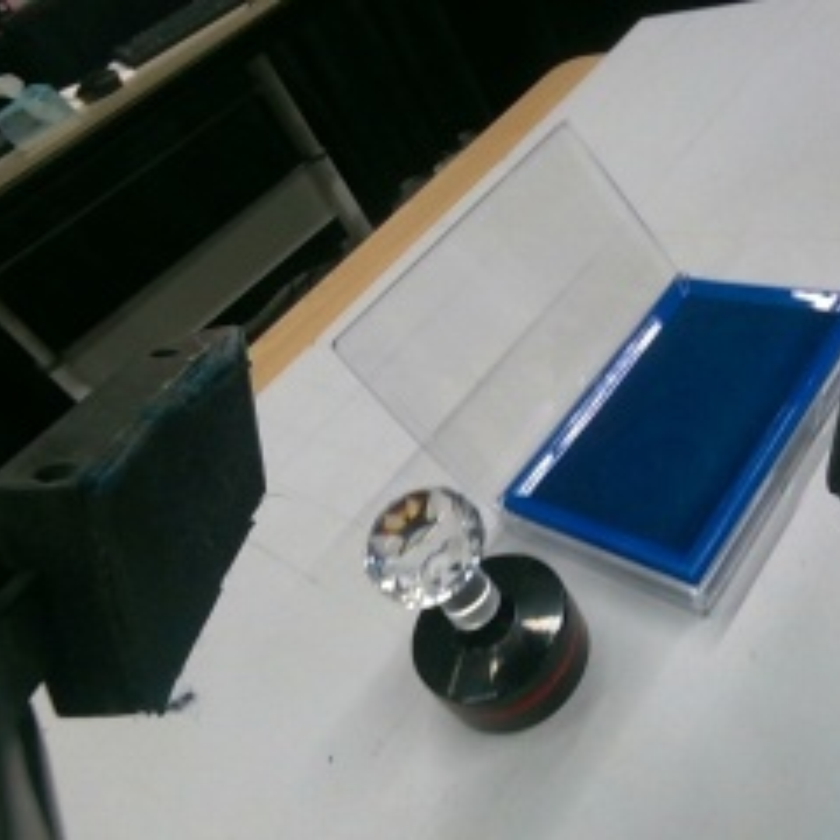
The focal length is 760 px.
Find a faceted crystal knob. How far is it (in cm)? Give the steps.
Position in the image: (428, 533)
Edges: (371, 576), (480, 552)
Apparent size = sqrt((480 - 371)^2 + (576 - 552)^2) = 112 px
Real size ≈ 3.0 cm
Distance from the camera = focal length * real size / apparent size = 760 * 3.0 / 112 = 20.4 cm
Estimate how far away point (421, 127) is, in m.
2.207
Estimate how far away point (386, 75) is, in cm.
203.1
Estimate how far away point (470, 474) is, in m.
0.284
